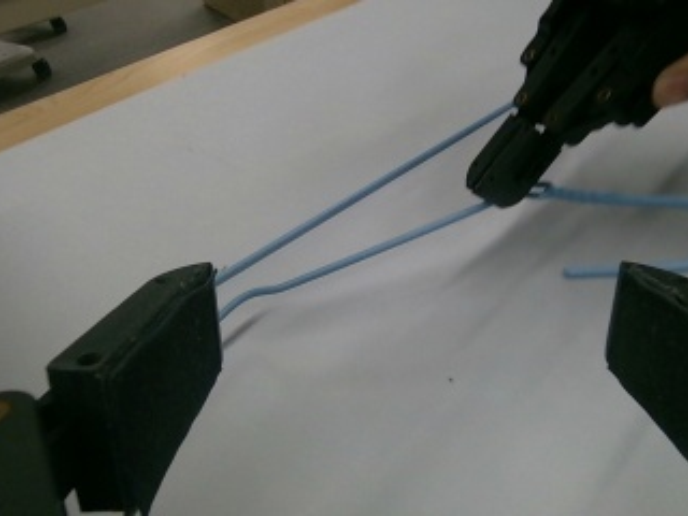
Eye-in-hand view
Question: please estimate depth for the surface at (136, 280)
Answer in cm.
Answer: about 26.6 centimetres

